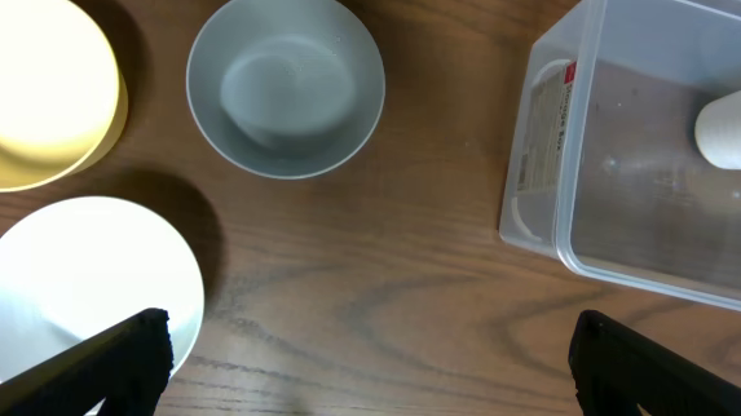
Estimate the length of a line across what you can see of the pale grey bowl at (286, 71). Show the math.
Real span ≈ 12.1 cm
Edges: (186, 83), (384, 83)
Apparent span = 384 - 186 = 198 px
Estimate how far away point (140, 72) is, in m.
0.29
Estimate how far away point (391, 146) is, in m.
0.31
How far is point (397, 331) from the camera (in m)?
0.30
